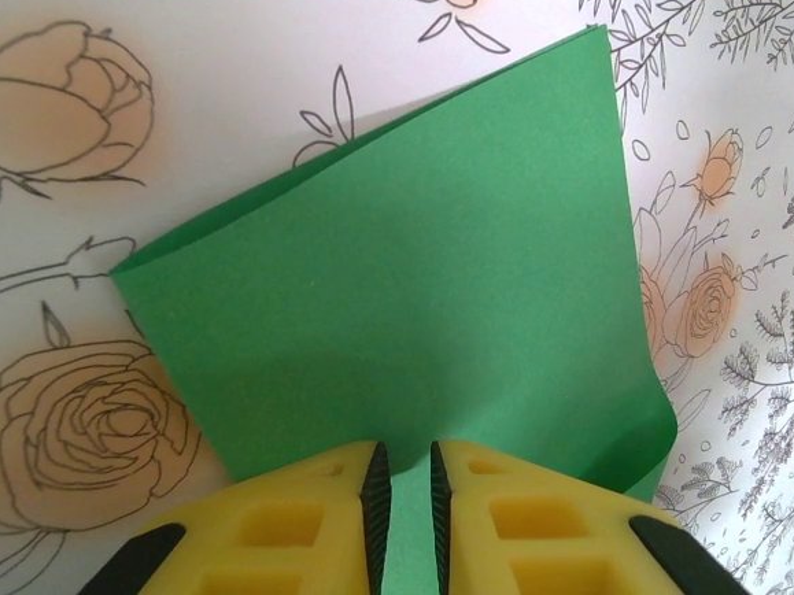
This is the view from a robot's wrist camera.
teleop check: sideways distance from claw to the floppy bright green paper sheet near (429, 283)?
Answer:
Right: 0.4 cm.
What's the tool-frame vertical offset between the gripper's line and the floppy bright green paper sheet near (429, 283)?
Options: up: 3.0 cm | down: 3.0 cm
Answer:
up: 3.0 cm
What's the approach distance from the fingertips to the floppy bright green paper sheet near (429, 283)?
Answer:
1.1 cm.
